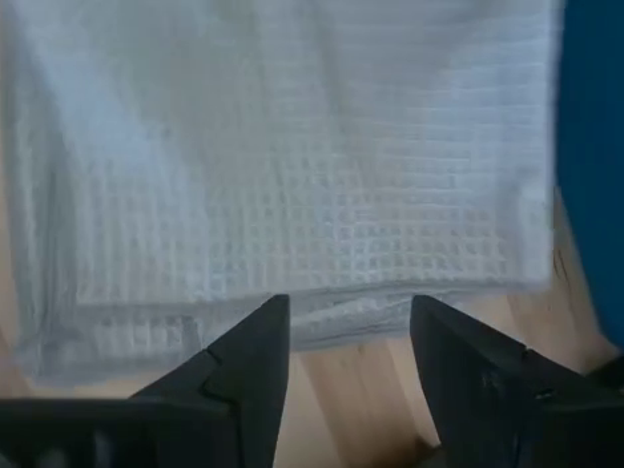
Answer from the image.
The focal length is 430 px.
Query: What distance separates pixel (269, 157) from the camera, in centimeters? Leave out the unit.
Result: 19.5
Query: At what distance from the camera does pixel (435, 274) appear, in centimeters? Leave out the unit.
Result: 21.4
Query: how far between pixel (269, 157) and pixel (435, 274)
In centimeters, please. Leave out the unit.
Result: 9.9
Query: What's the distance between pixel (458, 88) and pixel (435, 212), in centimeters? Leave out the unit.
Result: 5.9
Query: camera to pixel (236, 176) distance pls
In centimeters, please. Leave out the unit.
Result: 19.2
